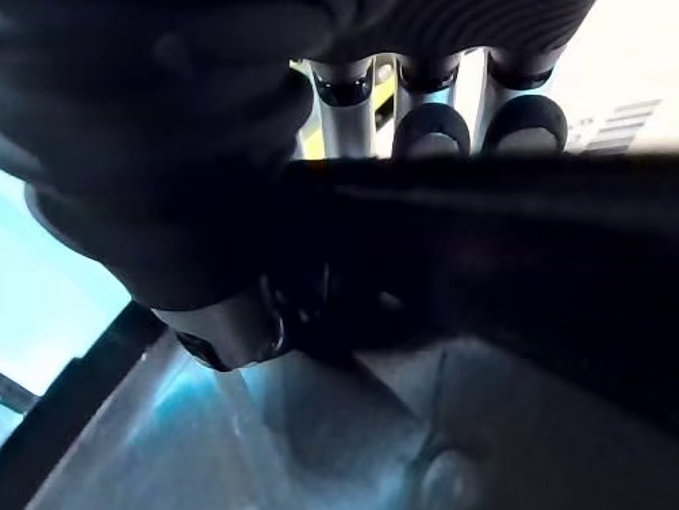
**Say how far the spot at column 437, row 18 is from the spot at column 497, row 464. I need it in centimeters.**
7.1 centimetres

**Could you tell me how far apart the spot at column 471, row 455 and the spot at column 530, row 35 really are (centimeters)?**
7.2 centimetres

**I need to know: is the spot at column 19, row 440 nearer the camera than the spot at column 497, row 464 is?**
nope

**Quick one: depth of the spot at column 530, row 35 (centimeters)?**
6.9 centimetres

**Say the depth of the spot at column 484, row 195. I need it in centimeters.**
6.4 centimetres

